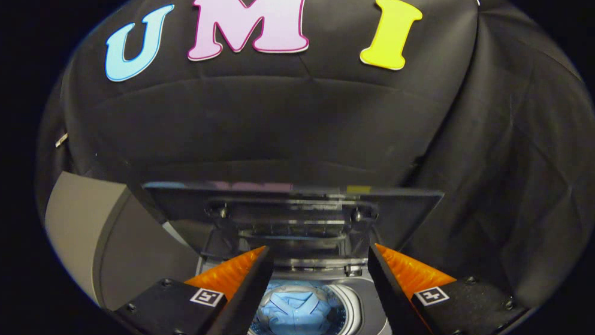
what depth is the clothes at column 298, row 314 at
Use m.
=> approx. 0.471 meters
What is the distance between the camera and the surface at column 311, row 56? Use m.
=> approx. 0.482 meters
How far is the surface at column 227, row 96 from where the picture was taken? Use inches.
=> approx. 21.6 inches
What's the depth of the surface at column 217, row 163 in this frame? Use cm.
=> approx. 72.3 centimeters
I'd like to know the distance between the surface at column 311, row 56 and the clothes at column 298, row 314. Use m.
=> approx. 0.923 meters
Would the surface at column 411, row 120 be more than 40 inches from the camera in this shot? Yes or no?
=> no
